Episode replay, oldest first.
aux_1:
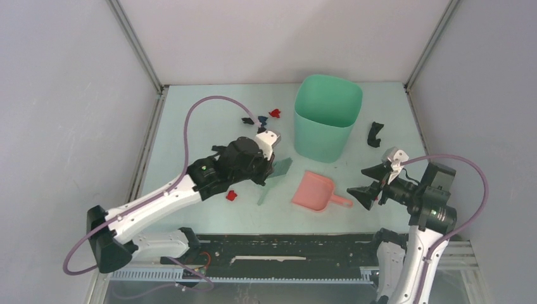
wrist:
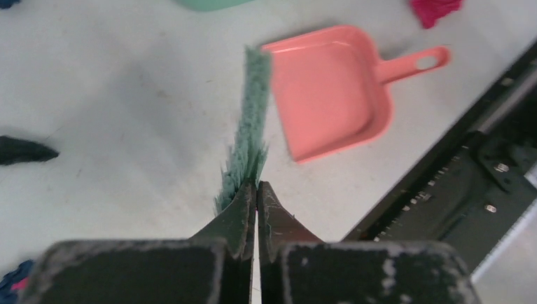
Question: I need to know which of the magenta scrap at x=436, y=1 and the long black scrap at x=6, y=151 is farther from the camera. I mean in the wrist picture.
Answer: Looks like the magenta scrap.

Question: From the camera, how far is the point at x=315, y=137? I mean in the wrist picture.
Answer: I'd say 36 cm.

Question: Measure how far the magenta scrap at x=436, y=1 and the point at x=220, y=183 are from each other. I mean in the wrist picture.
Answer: Best guess: 36 cm.

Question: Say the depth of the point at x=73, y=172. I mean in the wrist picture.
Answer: Around 32 cm.

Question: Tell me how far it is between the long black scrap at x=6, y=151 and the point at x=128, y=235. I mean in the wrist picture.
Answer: The distance is about 15 cm.

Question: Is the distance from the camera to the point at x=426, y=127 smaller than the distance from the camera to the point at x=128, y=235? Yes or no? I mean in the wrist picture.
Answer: no

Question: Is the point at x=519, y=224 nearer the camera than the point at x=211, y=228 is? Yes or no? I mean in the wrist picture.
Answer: no

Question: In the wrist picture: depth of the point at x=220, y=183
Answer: The point at x=220, y=183 sits about 34 cm away.

